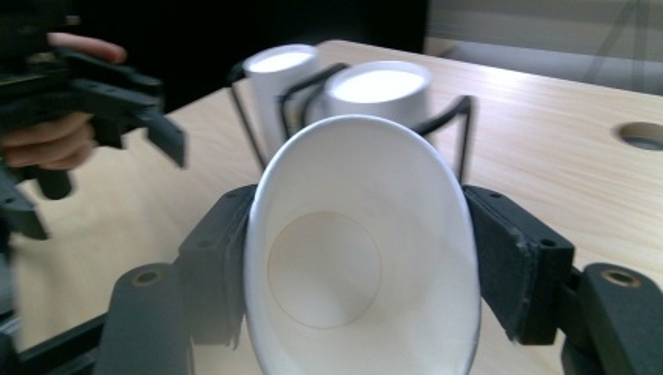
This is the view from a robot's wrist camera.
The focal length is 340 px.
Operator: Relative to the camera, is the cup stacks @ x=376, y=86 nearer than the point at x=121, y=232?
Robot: yes
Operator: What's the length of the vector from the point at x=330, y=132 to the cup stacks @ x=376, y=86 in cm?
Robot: 9.5 centimetres
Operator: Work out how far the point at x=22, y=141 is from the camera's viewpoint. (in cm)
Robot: 22.0 centimetres
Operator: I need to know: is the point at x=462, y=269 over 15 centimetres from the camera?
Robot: no
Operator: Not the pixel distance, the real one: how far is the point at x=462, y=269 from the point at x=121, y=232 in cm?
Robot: 35.7 centimetres
